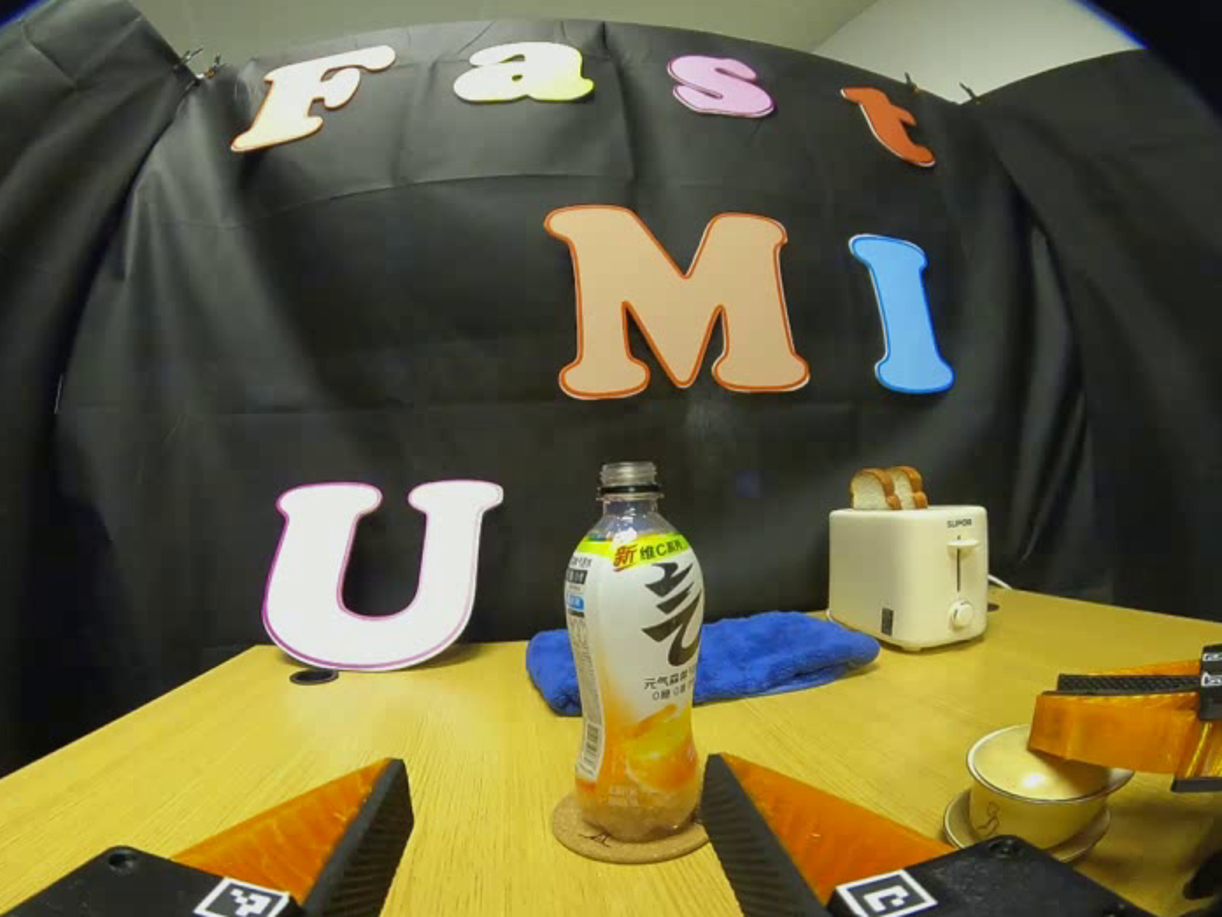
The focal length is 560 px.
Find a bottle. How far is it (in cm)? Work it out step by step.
Location: (637, 670)
Opposite edges: (573, 662), (696, 663)
Size in the image = √((696 − 573)² + (663 − 662)²) = 123 px
Physical size ≈ 5.4 cm
Distance from the camera = focal length × physical size ÷ size in the image = 560 × 5.4 ÷ 123 = 24.6 cm
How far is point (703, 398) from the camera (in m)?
0.747
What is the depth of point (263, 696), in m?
0.476
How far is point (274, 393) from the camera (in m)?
0.687
